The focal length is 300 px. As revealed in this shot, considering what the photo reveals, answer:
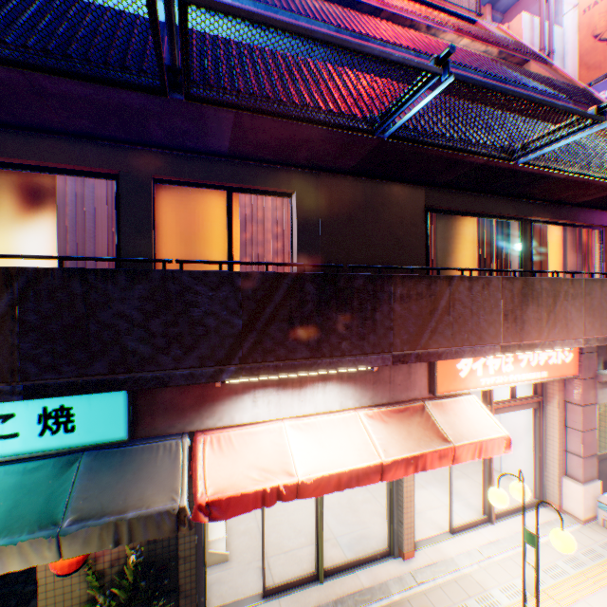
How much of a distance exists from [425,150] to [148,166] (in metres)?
4.03

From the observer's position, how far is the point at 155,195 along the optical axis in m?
4.45

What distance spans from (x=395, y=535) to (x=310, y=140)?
23.7 ft

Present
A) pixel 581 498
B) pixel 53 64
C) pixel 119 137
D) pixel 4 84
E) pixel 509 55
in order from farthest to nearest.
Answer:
pixel 509 55
pixel 581 498
pixel 119 137
pixel 4 84
pixel 53 64

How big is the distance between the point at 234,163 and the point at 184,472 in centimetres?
440

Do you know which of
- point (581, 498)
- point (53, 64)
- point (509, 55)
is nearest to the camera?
point (53, 64)

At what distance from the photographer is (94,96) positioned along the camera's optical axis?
325cm

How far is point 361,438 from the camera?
4.71 m

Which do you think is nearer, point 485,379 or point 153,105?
point 153,105

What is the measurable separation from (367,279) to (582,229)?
7.50m

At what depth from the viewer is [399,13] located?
9102mm

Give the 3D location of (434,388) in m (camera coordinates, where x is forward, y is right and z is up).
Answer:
(5.56, 2.41, -1.55)

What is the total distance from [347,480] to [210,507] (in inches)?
72.5

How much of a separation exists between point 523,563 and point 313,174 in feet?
22.4

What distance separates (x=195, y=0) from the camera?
7.17 feet

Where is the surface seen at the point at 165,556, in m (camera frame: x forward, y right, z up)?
(4.80, -2.18, -4.00)

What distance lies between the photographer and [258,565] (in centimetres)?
582

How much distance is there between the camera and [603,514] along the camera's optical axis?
6.66 metres

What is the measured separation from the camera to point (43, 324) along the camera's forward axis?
2816 mm

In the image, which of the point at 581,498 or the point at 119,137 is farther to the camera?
the point at 581,498

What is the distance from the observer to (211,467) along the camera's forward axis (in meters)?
3.98

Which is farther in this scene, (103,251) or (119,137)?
(103,251)

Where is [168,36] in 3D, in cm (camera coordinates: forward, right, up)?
(268, -119, 236)
